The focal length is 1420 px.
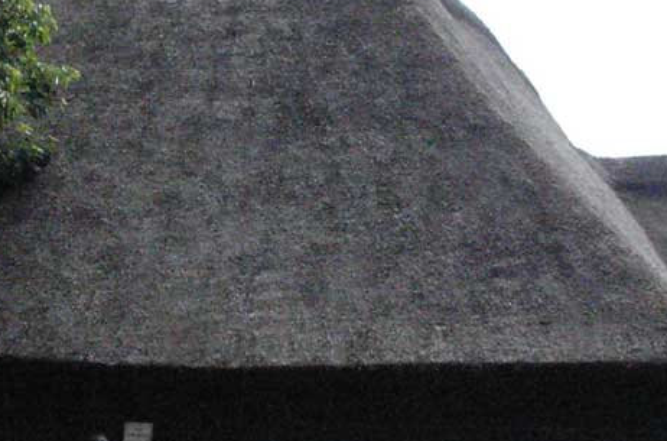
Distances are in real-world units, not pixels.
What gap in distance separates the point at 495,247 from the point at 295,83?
410 centimetres

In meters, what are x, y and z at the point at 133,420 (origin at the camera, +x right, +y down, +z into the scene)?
(-2.22, 2.21, 15.69)

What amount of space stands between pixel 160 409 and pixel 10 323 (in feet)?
6.31

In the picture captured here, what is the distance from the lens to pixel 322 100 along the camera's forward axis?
1742cm

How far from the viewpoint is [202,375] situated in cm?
1521

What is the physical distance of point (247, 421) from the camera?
609 inches

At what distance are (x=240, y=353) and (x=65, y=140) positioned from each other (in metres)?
4.80

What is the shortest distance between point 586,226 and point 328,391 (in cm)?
329

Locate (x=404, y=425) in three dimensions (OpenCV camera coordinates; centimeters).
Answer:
(76, 218, 1499)

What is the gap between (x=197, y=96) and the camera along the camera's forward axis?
59.3 feet

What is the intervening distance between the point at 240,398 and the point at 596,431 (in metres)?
3.89

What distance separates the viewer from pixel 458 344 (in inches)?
551

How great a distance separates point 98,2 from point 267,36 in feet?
10.6

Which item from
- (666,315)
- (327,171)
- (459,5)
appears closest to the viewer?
(666,315)

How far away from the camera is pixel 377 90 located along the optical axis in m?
17.4

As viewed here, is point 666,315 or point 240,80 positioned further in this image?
point 240,80

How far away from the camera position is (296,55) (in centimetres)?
1825

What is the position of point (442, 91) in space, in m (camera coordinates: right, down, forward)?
(1.32, -1.55, 17.22)

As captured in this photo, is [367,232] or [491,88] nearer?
[367,232]

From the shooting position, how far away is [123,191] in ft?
55.3

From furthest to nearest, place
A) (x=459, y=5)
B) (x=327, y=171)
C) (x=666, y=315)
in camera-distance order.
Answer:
(x=459, y=5)
(x=327, y=171)
(x=666, y=315)

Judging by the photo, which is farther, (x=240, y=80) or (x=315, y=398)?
(x=240, y=80)

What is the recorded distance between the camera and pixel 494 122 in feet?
54.7
